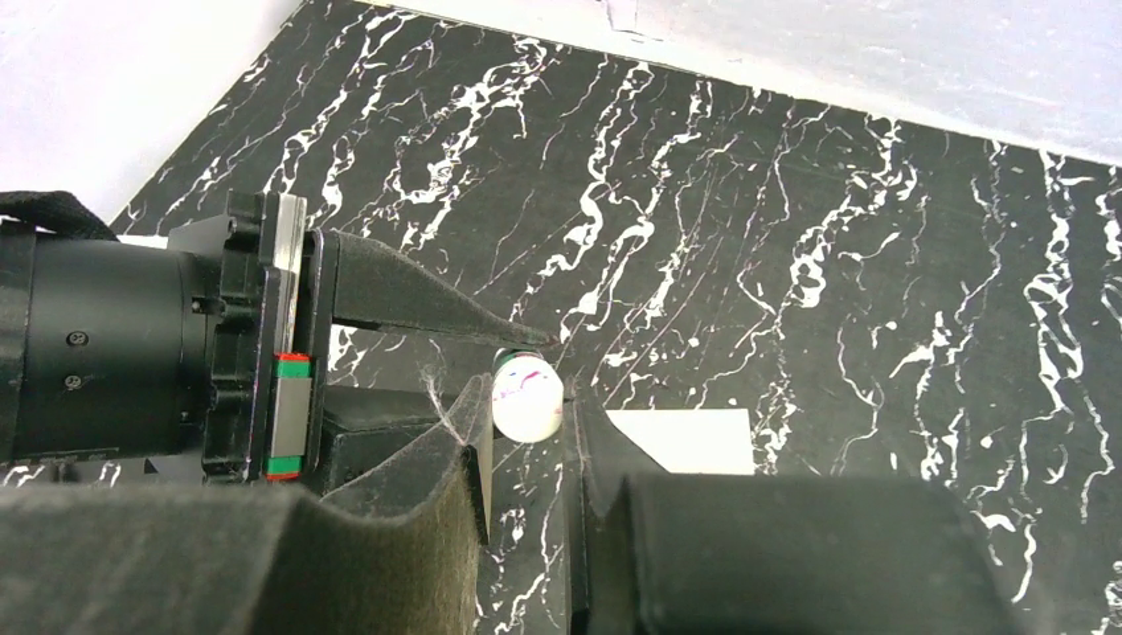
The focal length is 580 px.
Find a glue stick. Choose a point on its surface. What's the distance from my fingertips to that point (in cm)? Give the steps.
Where the fingertips would meet: at (531, 391), depth ≈ 14.9 cm
Glue stick: at (527, 393), depth ≈ 13.7 cm
Ahead = object depth - fingertip depth = 13.7 - 14.9 = -1.2 cm
Right of the fingertips ≈ 0.0 cm
Down from the fingertips ≈ -0.1 cm
Distance = sqrt(ahead^2 + right^2 + down^2) = sqrt((-1.2)^2 + 0.0^2 + (-0.1)^2) = 1.2 cm
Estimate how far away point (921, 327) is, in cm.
39.1
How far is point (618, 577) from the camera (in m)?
0.045
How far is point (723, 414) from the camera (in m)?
0.373
